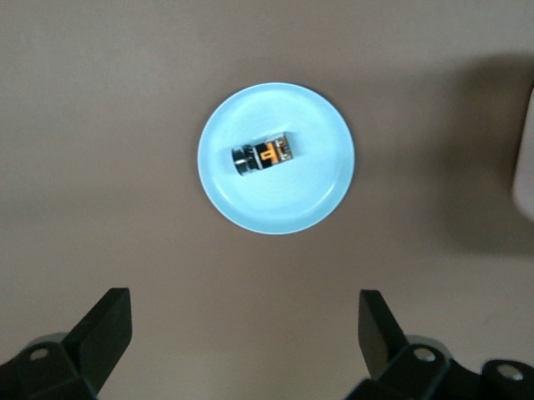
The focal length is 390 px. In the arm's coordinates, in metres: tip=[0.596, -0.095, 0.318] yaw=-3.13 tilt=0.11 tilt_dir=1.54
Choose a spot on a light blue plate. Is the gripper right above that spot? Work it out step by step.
Light blue plate: pixel (284, 198)
Going straight down, the gripper lands at: (261, 171)
Error right in the image ≈ 0.028 m
Error up in the image ≈ -0.042 m
Image right, in the arm's axes = (cos(yaw), sin(yaw)) = (cos(-3.13), sin(-3.13)) = (-1.000, -0.012)
Image up, in the arm's axes = (-sin(yaw), cos(yaw)) = (0.012, -1.000)
Move = error right × image right + error up × image up = 0.028 × (-1.000, -0.012) + (-0.042) × (0.012, -1.000) = (-0.029, 0.042) m
New position = tip + move = (0.596, -0.095) + (-0.029, 0.042) = (0.567, -0.053) m
Length of the move = √((-0.029)² + 0.042²) = 0.051 m
Lined up (within 0.02 m)? 0.051 ≥ 0.02, so no
